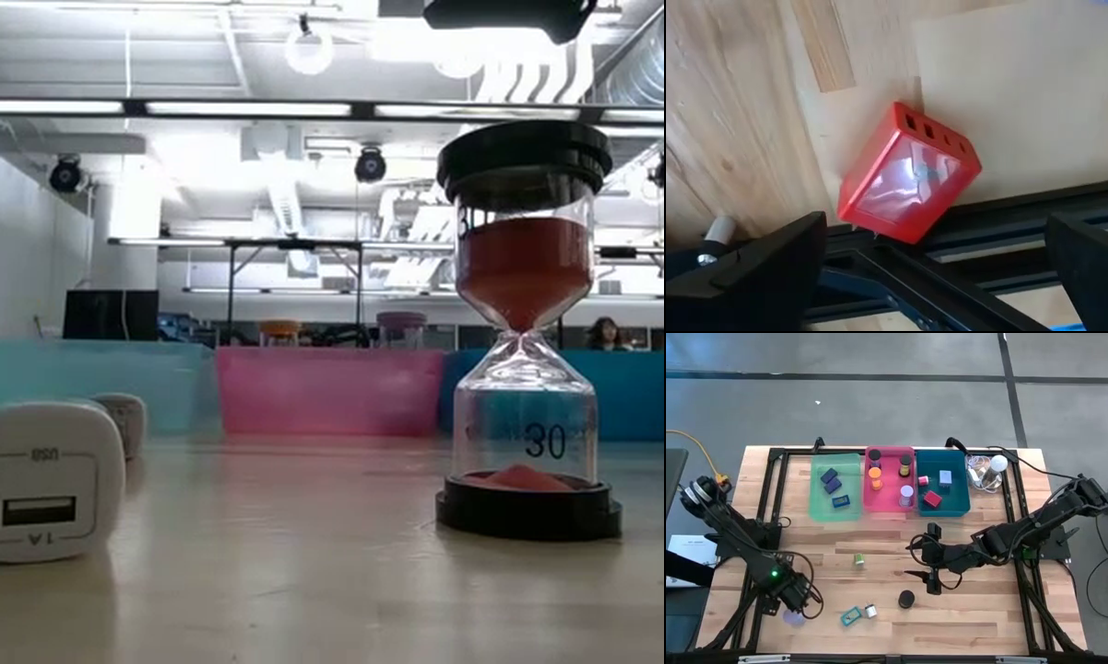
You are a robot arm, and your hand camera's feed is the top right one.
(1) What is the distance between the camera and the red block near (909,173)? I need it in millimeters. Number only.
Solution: 134
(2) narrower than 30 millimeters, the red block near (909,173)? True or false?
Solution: false
